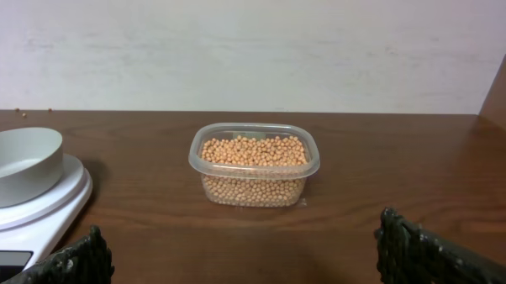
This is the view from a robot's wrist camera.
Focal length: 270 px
How far are the gripper fingertips from the bowl at pixel (15, 156)? I need it in cm.
Answer: 39.3 cm
For alignment with the white scale at pixel (15, 232), what lateral step should the arm take? I need it in cm.
Answer: 23.3 cm left
What's the camera's distance to the white scale at pixel (15, 232)? I need it in cm.
Answer: 28.7 cm
